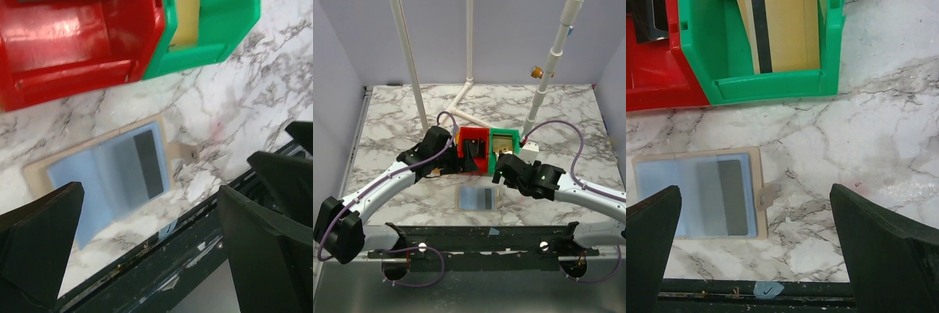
What distance is there between point (638, 123) and the black rail at (750, 293), in millimeters? Return JSON.
Answer: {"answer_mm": 253}
From the camera, how far is point (928, 119), in millimeters? Return JSON.
Answer: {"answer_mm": 248}
Depth to point (880, 116), please. Use millimeters. Return JSON.
Answer: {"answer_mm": 254}
With the gold-tan credit card at (784, 35) as zero, what's the depth of the black rail at (750, 293), in millimeters? Return JSON.
Answer: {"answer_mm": 72}
the camera and the dark grey card-shaped rectangle at (732, 197) more than 100 millimetres apart? Return JSON.
Answer: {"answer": true}
